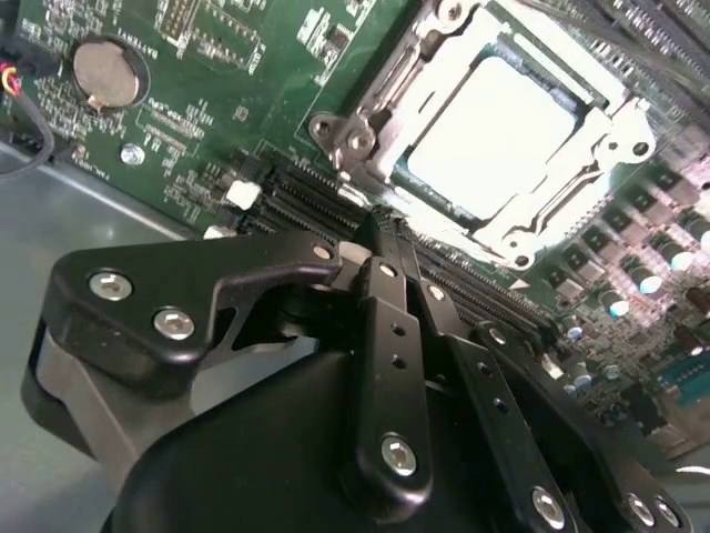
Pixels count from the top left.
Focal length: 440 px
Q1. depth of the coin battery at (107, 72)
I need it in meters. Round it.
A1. 0.14 meters

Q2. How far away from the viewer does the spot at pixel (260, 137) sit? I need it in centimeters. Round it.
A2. 15 centimeters

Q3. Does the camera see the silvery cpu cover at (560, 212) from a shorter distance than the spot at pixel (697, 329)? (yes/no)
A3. yes

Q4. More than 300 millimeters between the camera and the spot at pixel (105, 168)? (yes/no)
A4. no

